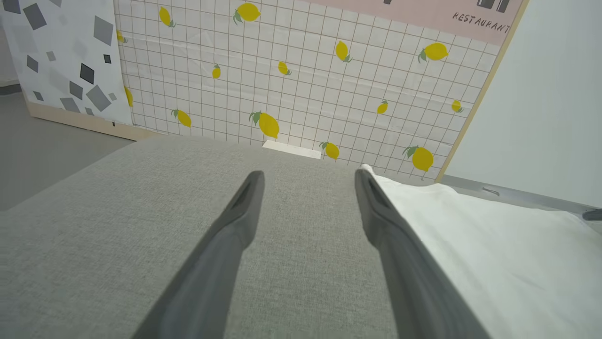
Can you tell how far the lemon-patterned tiled panel at (305, 80) is from the camera?
[A] 1422 mm [B] 776 mm
=> B
If I'm looking through this camera, how far away is the plain wall at (550, 104)?
[A] 285 mm [B] 413 mm [C] 869 mm [D] 599 mm
=> C
Pick the farther one: the spot at pixel (484, 313) or the spot at pixel (379, 22).
[A] the spot at pixel (379, 22) [B] the spot at pixel (484, 313)
=> A
Depth comparison between the spot at pixel (530, 181) and the spot at pixel (276, 202): which is farther?
[A] the spot at pixel (530, 181) [B] the spot at pixel (276, 202)
=> A
Estimate how far the lemon-patterned tiled panel at (305, 80) lies from the plain wall at (550, 104) in the physical scene.
[A] 1003 mm [B] 1965 mm
=> A
What's the range from the camera to the spot at pixel (409, 162)?
[A] 185 mm [B] 399 mm [C] 860 mm
=> C
